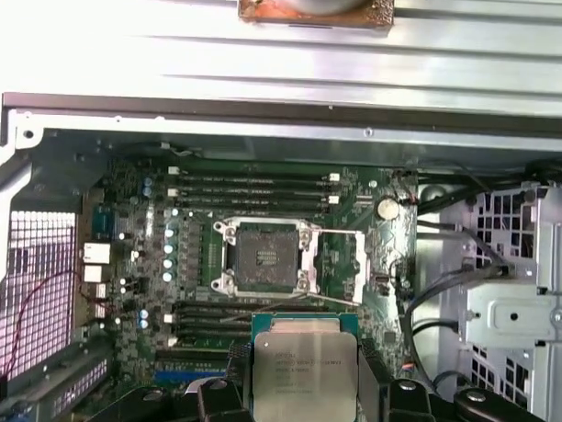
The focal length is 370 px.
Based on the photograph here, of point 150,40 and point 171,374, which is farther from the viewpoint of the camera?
point 150,40

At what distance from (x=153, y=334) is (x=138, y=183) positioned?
0.14 meters

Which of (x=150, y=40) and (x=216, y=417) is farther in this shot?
(x=150, y=40)

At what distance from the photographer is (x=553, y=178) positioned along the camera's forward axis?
0.915 ft

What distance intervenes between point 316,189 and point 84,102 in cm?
20.7

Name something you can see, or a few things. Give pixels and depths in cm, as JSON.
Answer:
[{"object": "cpu", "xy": [296, 377], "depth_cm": 14.8}]

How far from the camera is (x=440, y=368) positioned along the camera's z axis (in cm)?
36.1

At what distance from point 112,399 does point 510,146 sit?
37.9 centimetres

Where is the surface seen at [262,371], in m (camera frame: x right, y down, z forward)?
(-0.008, 0.066, 0.149)

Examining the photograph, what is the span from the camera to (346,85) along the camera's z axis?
37.5cm

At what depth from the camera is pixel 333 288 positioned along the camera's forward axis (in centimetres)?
34.7

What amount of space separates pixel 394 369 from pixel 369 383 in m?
0.25

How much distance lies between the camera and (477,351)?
346 mm

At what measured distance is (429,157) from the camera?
0.28 m

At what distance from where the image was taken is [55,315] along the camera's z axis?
0.28 meters

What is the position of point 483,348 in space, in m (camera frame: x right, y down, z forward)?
(0.190, 0.129, 0.336)

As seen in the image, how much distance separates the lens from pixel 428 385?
337 millimetres

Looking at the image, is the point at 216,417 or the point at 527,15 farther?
the point at 527,15
